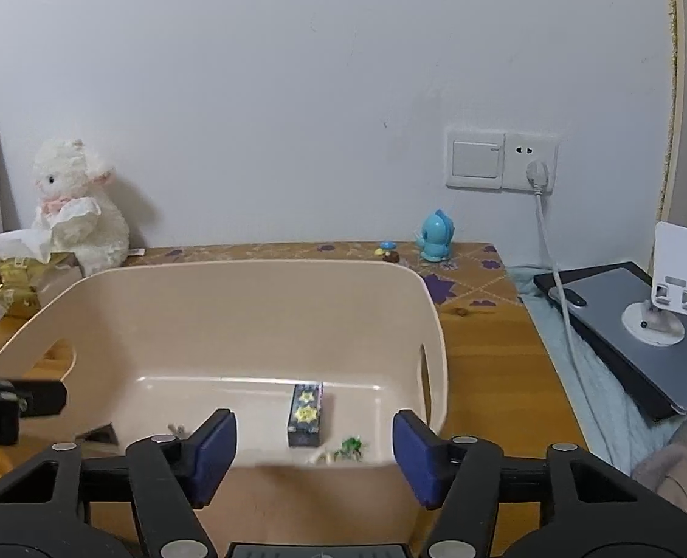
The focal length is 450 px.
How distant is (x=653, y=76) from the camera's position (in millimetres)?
546

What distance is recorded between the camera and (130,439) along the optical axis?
338 mm

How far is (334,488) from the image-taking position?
0.595ft

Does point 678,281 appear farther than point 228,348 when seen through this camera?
Yes

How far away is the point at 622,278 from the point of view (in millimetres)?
621

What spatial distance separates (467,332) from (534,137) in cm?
34.2

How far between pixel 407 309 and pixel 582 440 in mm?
185

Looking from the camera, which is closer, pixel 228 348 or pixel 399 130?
pixel 228 348

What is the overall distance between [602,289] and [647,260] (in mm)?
191

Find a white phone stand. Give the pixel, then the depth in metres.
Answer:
(667, 284), 0.449 metres

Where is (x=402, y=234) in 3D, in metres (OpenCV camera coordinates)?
(0.092, -0.069, 0.702)

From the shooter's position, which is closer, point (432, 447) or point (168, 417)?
point (432, 447)

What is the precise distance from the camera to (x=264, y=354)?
0.391 meters

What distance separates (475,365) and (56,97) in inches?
29.50

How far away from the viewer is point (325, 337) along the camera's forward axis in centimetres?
37.8

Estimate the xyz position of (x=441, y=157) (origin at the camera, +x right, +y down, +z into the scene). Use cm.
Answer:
(14.4, -18.0, 64.4)

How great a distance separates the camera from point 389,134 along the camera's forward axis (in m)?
0.633

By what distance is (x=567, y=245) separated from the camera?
2.257 feet
